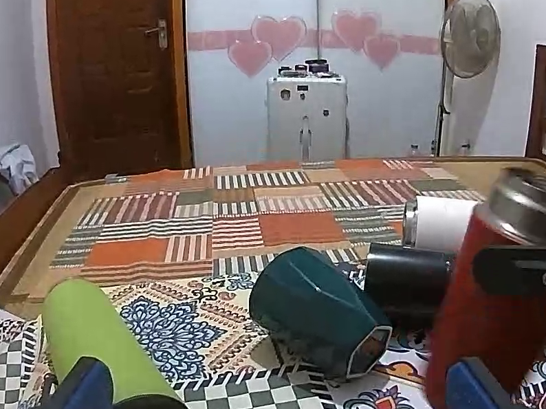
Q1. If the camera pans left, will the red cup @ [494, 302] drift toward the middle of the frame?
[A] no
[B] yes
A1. A

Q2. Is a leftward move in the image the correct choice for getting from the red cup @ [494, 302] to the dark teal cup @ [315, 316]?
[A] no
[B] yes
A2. B

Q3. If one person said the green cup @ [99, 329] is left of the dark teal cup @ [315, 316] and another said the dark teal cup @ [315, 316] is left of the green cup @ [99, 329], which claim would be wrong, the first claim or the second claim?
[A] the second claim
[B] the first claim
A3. A

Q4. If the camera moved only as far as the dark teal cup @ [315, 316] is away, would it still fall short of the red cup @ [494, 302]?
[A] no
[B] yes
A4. A

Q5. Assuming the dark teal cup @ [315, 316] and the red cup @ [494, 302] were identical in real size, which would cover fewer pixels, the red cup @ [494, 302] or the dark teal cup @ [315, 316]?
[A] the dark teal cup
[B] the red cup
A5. A

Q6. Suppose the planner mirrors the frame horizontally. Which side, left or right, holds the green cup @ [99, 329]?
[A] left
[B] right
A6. B

